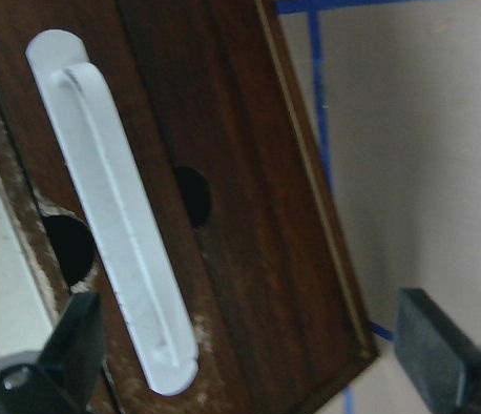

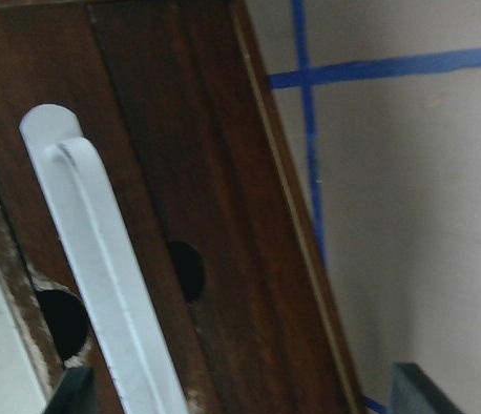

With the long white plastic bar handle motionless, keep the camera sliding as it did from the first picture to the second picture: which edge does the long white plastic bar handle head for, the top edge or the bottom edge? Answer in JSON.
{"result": "the bottom edge"}
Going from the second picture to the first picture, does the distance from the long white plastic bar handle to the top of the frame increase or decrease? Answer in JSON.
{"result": "decrease"}
